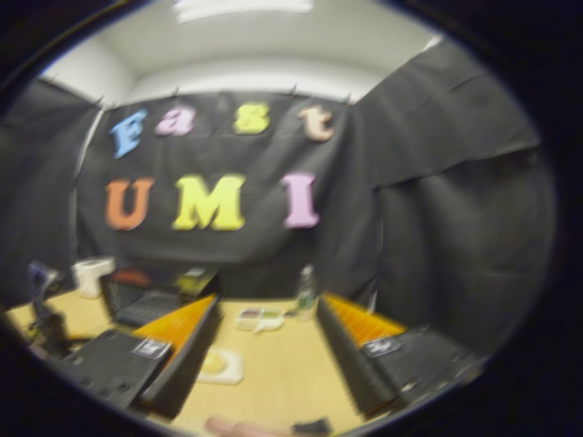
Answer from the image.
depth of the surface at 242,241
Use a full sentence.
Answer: The camera sees the surface at 242,241 at a depth of 0.896 m.
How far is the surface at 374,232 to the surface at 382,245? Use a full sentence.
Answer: Between the surface at 374,232 and the surface at 382,245, the distance is 0.094 m.
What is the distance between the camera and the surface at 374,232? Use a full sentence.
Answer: The range from the camera to the surface at 374,232 is 1.019 m.
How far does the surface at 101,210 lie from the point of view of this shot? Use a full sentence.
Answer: From where the picture was taken, the surface at 101,210 is about 0.720 m away.
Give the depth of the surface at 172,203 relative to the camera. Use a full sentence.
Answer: The camera's distance to the surface at 172,203 comes out to 0.845 m.
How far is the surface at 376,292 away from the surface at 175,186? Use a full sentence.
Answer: The segment joining the surface at 376,292 and the surface at 175,186 has a length of 1.250 m.
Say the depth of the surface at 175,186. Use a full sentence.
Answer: From where the picture was taken, the surface at 175,186 is about 0.861 m away.
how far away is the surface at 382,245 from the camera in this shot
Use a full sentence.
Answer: Seen from the camera, the surface at 382,245 lies at a depth of 0.966 m.
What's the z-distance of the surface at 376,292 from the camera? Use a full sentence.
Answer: The estimated depth of the surface at 376,292 from the camera is 0.933 m.
